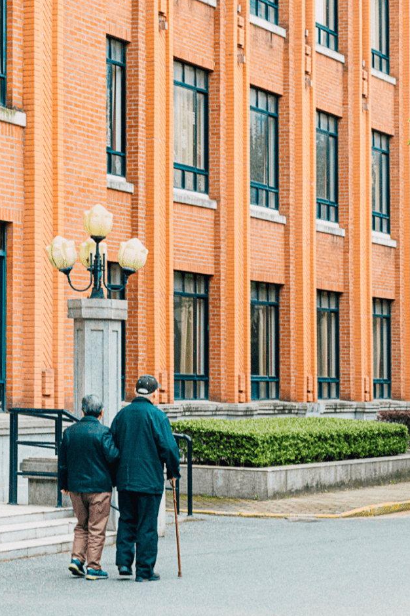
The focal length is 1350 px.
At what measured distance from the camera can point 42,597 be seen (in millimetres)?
11264

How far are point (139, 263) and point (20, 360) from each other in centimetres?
425

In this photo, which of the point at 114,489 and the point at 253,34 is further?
the point at 253,34

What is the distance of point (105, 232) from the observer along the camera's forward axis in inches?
638

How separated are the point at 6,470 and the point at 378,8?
19442mm

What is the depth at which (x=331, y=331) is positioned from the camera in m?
31.7

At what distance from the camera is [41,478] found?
16.3 m

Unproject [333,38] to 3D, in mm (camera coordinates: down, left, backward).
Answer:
(-6354, -3037, -31700)

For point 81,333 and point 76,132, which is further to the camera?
point 76,132

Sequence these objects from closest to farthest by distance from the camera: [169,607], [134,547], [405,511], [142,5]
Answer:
[169,607], [134,547], [405,511], [142,5]

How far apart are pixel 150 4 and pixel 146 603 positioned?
15.3 m

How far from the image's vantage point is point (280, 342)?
1149 inches

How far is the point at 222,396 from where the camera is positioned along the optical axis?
1043 inches

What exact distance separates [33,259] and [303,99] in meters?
10.9

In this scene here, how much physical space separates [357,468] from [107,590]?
1143 cm

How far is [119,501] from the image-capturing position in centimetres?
1274

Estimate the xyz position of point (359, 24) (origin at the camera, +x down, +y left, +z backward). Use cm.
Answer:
(-674, -367, -3200)

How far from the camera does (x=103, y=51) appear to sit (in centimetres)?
2249

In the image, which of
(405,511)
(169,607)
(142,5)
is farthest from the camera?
(142,5)

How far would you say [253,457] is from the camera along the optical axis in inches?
796

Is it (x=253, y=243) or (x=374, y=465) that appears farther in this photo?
(x=253, y=243)

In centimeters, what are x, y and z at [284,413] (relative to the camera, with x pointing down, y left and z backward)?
(219, -166, -2832)

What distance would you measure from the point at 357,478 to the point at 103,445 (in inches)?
420
